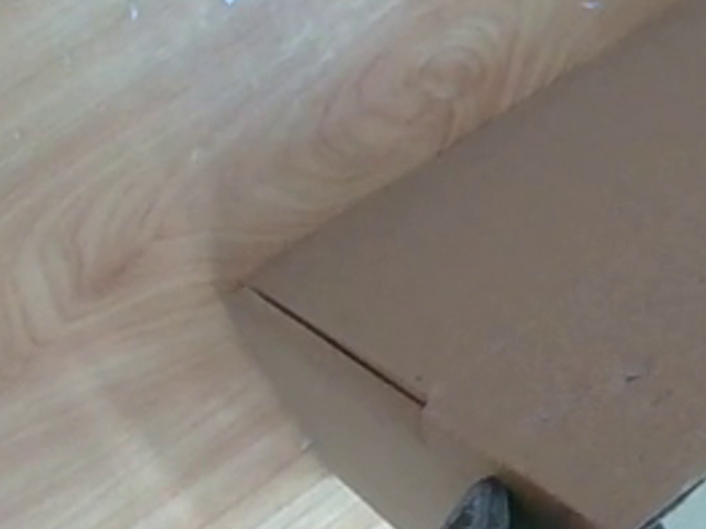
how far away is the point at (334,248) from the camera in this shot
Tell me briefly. Around 23.2 centimetres.
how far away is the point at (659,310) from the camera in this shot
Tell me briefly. Around 15.7 centimetres.
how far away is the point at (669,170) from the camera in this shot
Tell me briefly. Around 19.7 centimetres.
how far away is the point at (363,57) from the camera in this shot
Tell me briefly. Around 24.5 centimetres.
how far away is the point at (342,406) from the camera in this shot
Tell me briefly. Around 20.2 centimetres.
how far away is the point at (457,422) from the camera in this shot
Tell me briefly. Around 15.6 centimetres.
